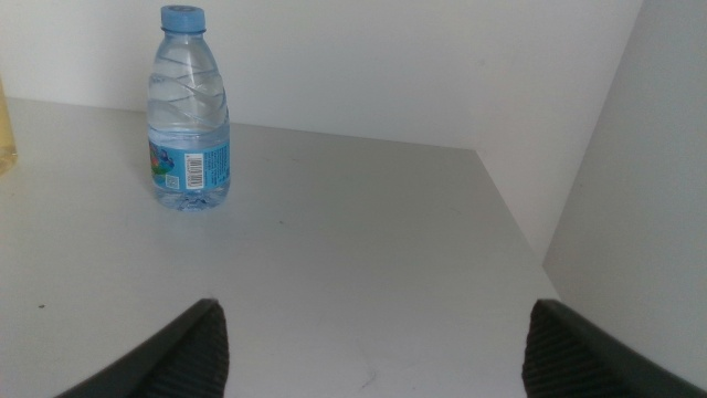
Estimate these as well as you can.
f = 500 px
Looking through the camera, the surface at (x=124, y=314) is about 323 mm away.
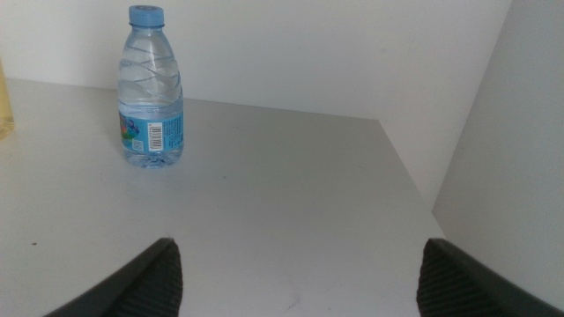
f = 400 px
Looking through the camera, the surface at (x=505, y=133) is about 571 mm away.
